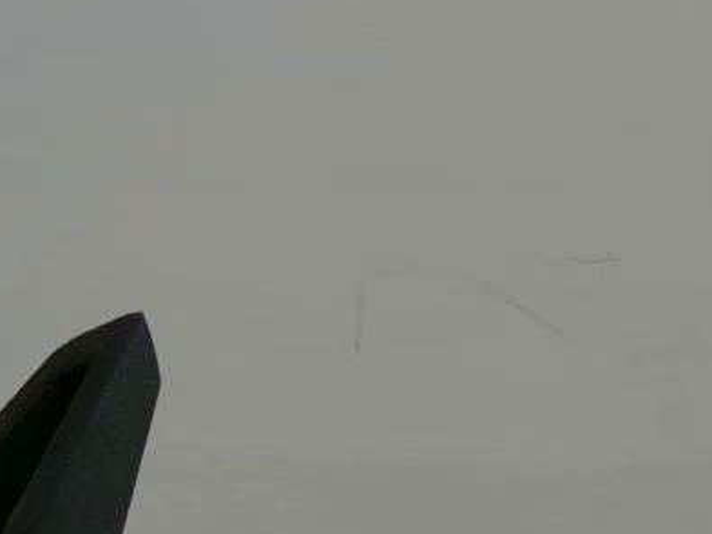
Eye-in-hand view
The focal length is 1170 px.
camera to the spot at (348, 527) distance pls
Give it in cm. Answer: Around 26.7cm.
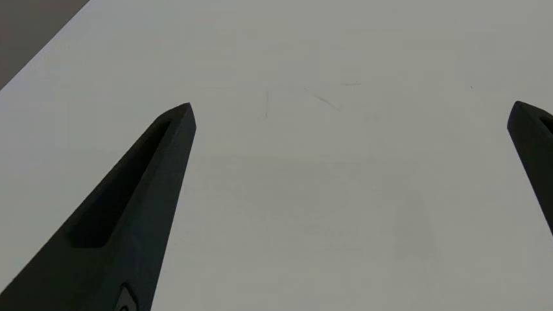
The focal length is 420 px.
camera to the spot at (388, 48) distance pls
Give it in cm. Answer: Around 38.8cm.
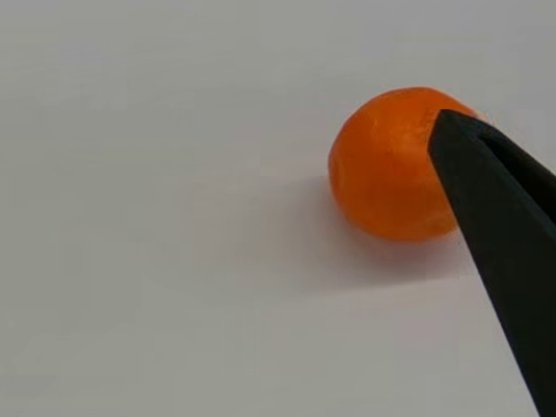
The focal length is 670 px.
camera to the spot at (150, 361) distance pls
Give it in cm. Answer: Around 32.6cm.
